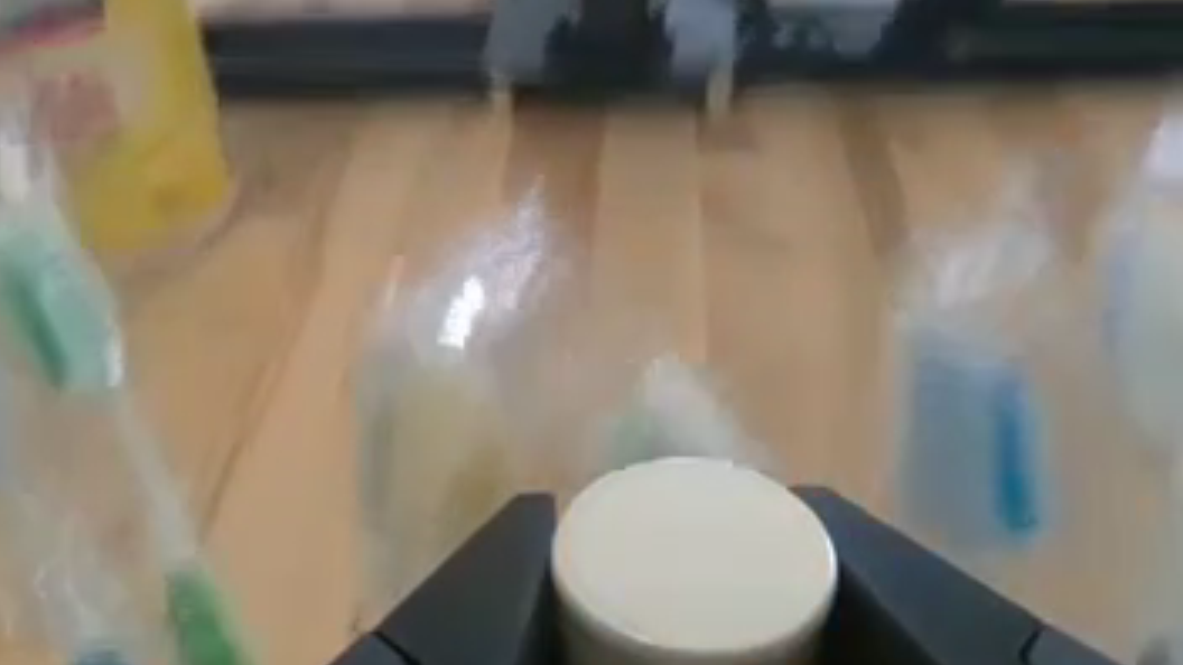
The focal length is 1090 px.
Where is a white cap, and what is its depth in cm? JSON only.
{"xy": [694, 572], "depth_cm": 8.5}
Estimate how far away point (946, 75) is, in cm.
53.9
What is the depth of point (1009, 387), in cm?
12.1
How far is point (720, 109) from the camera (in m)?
0.537
